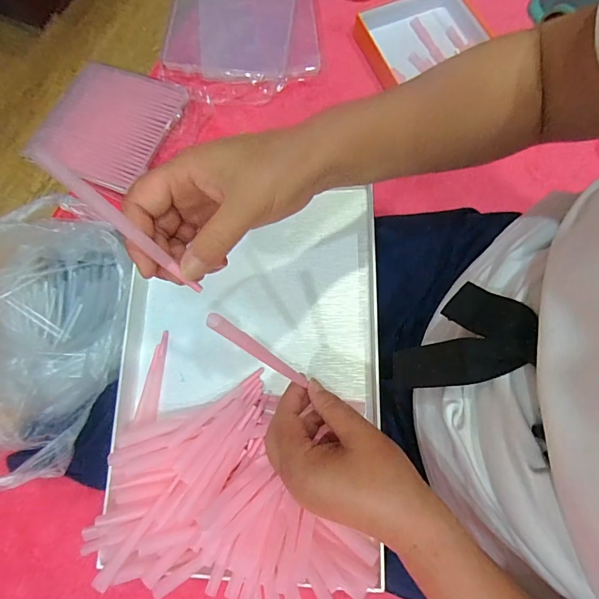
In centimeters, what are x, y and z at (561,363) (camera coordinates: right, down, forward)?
(12.7, 3.1, 19.3)

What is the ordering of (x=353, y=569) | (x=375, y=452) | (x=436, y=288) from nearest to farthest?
(x=375, y=452) < (x=353, y=569) < (x=436, y=288)

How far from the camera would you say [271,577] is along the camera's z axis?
318mm

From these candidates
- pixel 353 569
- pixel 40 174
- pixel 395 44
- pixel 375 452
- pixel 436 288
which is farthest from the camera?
pixel 395 44

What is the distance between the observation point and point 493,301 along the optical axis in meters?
0.28

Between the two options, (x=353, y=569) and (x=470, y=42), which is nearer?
(x=353, y=569)

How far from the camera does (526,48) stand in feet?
0.95

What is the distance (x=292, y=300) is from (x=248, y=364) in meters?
0.08

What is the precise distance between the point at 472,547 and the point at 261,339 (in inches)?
9.67

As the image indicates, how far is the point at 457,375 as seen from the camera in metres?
0.27

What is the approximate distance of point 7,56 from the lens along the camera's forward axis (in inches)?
27.46

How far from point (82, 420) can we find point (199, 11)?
685mm

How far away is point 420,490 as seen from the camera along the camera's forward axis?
0.834 feet

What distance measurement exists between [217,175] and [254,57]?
1.758 ft

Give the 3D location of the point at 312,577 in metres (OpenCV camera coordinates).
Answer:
(0.010, 0.225, 0.322)

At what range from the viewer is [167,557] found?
1.124 ft

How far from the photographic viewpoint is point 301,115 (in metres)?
0.67

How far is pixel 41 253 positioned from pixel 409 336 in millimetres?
411

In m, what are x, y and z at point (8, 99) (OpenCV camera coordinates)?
(-0.494, -0.338, 0.673)

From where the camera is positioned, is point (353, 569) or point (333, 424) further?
point (353, 569)

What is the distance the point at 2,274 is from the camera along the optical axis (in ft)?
1.46

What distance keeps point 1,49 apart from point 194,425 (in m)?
0.78

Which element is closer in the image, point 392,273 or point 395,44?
point 392,273
